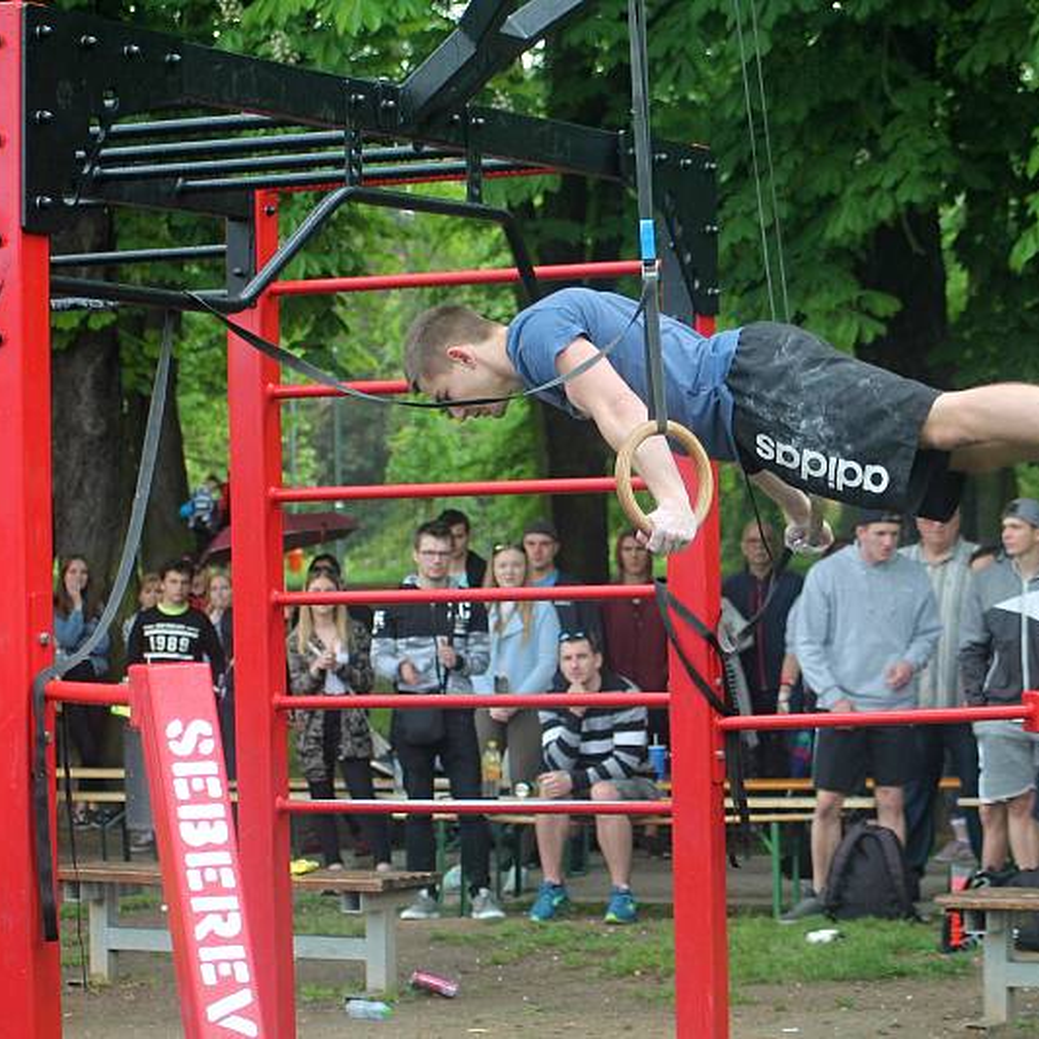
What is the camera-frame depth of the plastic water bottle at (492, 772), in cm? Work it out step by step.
Opposite edges: (492, 740), (495, 797)
Real size parallel to the image plane ~ 27.1 cm
Size in pixels = sqrt((495 - 492)**2 + (797 - 740)**2) = 57 px
Focal length ~ 3960 px
Depth = focal length * real size / size in pixels = 3960 * 27.1 / 57 = 1882.7 cm
